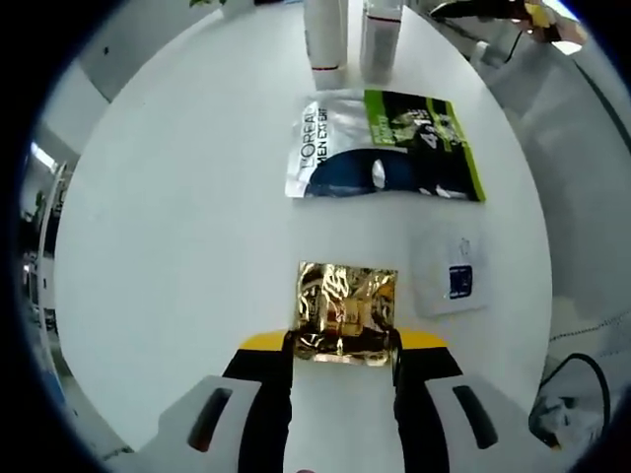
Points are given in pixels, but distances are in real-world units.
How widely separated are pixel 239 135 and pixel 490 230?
0.760ft

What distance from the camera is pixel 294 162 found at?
14.6 centimetres

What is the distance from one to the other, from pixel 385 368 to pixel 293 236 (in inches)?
4.24

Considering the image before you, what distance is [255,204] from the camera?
14.1cm

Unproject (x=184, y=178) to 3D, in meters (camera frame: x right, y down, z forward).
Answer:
(-0.141, -0.060, 0.149)

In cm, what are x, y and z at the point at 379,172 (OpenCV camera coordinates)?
(3.0, -5.0, 14.1)

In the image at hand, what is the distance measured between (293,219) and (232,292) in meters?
0.066

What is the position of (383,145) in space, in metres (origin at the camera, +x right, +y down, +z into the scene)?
(0.036, -0.076, 0.146)

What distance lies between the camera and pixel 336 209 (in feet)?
0.456

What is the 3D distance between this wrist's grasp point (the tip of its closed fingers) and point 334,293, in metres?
0.020

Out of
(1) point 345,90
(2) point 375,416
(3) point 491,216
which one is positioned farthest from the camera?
(1) point 345,90

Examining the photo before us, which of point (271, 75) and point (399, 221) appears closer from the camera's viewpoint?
point (399, 221)

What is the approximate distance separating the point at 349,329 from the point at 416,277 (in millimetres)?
55

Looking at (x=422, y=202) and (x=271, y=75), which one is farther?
(x=271, y=75)

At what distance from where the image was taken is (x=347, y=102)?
15.8cm

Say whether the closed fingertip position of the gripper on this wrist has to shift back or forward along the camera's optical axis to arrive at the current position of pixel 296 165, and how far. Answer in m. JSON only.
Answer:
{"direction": "forward", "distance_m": 0.021}

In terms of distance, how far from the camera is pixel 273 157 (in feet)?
0.491

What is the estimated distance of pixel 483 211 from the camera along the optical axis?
0.139 m

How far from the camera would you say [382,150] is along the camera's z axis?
0.145 m

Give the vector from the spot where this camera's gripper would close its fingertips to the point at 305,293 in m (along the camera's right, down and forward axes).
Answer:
(-0.017, -0.019, 0.003)

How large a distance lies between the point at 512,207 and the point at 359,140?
5.97 inches

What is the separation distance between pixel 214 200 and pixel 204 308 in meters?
0.084

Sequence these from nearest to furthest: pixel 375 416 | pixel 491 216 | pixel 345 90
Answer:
pixel 375 416, pixel 491 216, pixel 345 90

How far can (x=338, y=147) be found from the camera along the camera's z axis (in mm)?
146

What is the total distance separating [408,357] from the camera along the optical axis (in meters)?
0.074

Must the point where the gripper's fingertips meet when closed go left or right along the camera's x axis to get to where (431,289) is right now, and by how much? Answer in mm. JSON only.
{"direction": "right", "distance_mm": 66}

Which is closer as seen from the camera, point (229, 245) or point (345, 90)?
point (229, 245)
